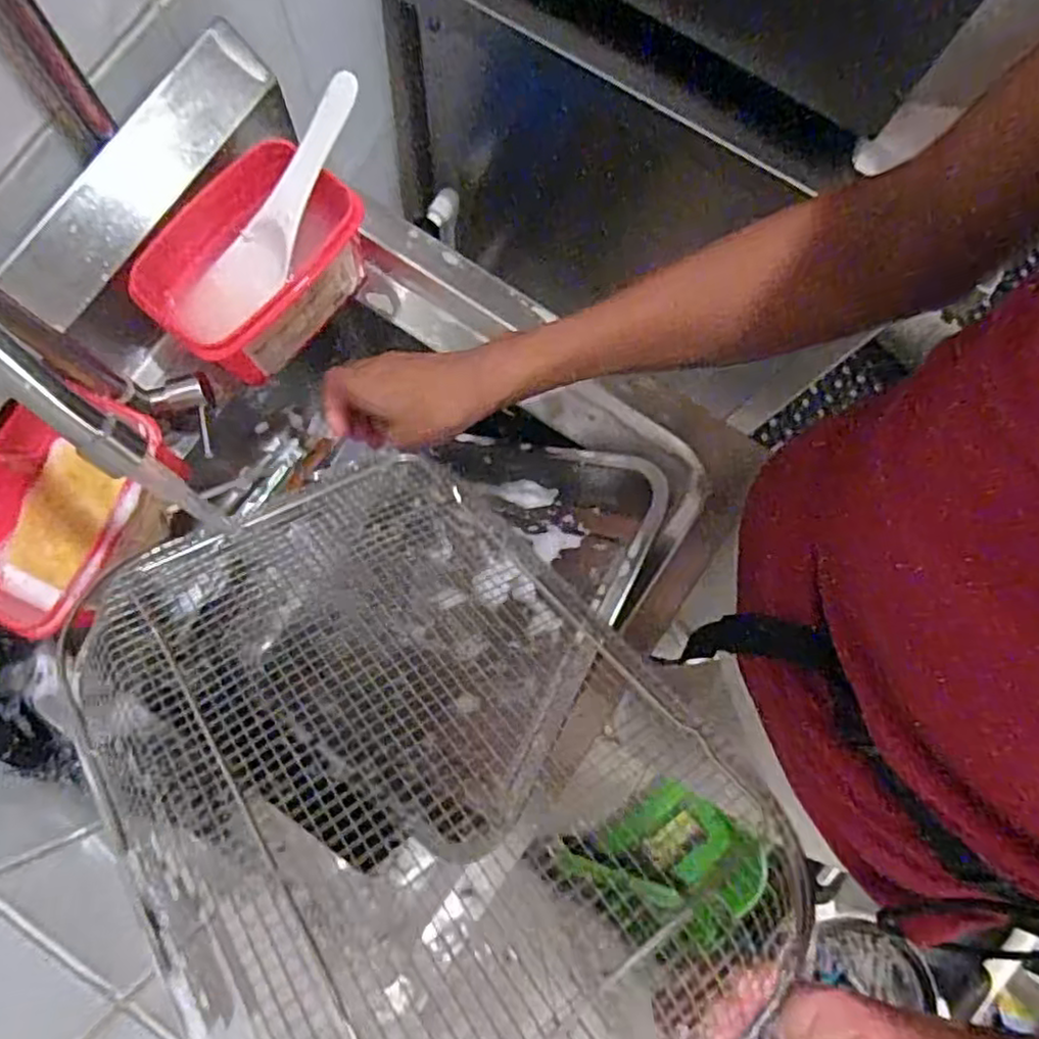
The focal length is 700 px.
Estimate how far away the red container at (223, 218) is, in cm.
52.3
